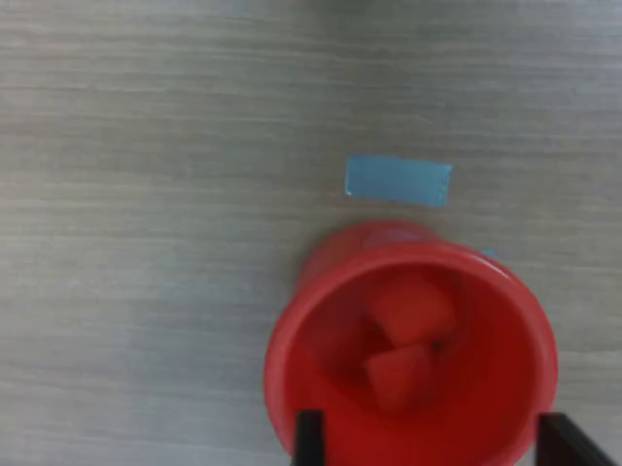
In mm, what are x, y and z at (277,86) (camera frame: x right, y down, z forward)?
(-13, -60, 240)

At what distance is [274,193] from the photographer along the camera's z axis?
251 mm

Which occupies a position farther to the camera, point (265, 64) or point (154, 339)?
point (154, 339)

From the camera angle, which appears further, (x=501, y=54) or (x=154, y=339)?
(x=154, y=339)

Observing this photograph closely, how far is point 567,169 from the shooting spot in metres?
0.25

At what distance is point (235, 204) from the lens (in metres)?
0.25

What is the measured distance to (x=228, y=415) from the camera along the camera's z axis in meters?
0.28

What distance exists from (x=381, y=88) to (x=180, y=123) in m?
0.08

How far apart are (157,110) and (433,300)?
139 millimetres

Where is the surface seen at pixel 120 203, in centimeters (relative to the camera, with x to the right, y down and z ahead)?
(-8.0, -1.3, 25.1)

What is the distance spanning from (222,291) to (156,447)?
0.276 feet

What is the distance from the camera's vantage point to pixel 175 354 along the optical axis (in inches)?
10.61

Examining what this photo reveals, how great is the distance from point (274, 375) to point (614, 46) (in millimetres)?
186

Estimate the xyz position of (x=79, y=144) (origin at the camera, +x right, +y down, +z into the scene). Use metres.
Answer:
(-0.094, -0.037, 0.244)

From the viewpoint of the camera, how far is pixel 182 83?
0.24m

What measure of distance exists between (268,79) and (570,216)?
0.460 ft

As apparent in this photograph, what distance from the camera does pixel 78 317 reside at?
10.38 inches

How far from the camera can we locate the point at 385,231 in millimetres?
227

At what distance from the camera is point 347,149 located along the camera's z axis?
9.72 inches

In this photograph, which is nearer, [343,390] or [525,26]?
[525,26]

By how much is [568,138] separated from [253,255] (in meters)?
0.14
